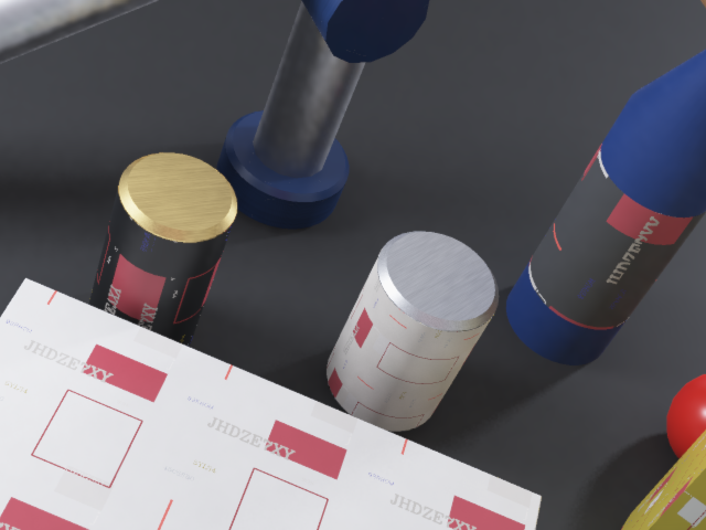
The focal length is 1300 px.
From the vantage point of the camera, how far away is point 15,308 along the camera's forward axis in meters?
0.71

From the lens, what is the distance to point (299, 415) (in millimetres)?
721

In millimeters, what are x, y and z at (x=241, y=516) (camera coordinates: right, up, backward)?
(-58, -129, -668)

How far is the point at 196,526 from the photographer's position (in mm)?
656

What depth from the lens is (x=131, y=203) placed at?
69.2cm

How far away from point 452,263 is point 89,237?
0.783 feet

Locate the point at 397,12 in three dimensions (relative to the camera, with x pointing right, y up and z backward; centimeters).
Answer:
(2.6, 14.9, -76.8)

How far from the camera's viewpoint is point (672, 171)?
0.76 metres

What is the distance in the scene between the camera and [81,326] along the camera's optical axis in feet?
2.35

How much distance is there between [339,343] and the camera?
793 mm

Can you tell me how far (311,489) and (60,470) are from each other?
133 millimetres

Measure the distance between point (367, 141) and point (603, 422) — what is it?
0.897 ft

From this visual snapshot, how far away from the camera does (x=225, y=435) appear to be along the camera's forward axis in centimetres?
69.7

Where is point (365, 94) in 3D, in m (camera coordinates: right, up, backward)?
(0.010, 0.132, -1.010)

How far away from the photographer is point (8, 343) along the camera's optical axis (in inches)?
27.27

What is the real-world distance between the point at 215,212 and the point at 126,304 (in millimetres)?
78

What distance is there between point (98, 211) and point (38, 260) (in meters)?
0.06

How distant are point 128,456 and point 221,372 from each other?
79 mm
